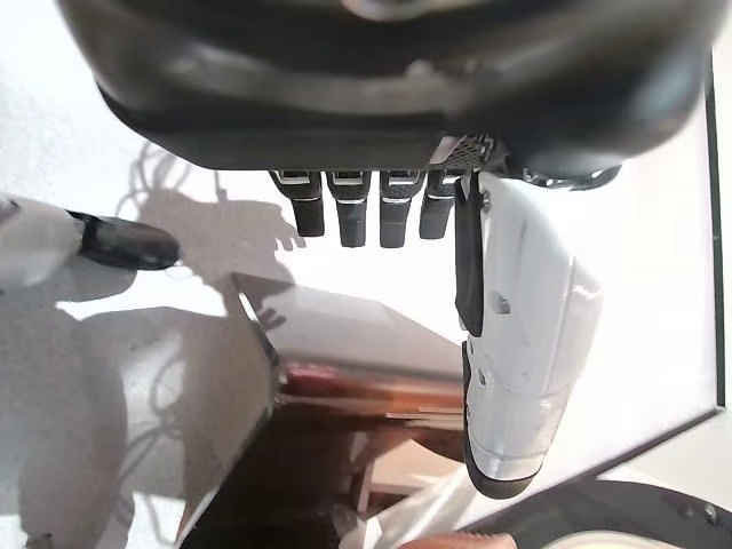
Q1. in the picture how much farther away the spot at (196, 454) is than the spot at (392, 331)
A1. 0.093 m

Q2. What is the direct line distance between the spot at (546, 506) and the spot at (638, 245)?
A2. 1.017 m

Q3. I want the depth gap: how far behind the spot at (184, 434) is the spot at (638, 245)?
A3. 0.655 m

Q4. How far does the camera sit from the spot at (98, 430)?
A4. 0.493 m

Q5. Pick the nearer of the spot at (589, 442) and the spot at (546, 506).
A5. the spot at (546, 506)

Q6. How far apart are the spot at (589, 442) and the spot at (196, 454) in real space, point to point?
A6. 1.000 m

